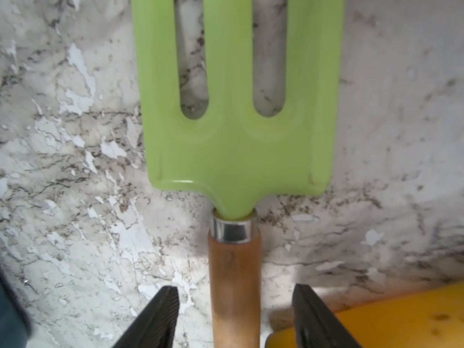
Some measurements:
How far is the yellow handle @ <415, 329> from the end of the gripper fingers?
Approximately 6.7 centimetres
